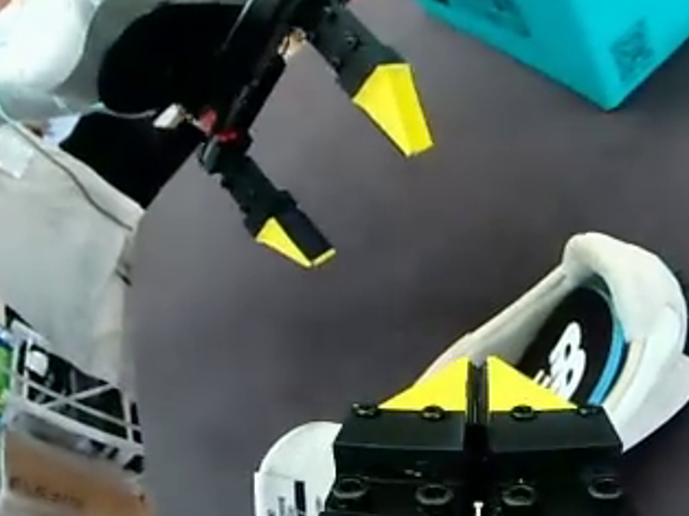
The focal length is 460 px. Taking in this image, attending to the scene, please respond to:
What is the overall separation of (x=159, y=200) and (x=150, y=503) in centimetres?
55.7

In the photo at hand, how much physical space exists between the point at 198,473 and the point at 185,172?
1.826 feet

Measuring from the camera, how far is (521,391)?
0.092 metres

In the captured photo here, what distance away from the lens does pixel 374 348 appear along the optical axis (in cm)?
36.5

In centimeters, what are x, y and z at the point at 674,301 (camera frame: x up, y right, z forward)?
(-2.3, 13.3, 15.5)

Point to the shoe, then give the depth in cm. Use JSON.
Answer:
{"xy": [593, 341], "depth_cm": 17.2}

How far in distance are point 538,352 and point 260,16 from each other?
20.8 cm

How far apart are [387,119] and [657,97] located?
0.824 ft

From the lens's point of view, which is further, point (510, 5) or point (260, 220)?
point (510, 5)

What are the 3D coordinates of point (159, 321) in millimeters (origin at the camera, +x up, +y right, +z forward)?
(-97, -274, 633)

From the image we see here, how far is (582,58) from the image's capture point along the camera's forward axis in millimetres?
282

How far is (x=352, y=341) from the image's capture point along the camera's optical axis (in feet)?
1.257

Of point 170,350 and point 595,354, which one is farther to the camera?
point 170,350

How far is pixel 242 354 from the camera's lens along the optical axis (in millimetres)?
473

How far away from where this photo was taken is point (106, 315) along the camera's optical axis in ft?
2.928

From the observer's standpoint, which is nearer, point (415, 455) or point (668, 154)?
point (415, 455)

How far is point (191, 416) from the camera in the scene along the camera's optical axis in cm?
48.9

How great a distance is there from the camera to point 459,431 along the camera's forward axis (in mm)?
76
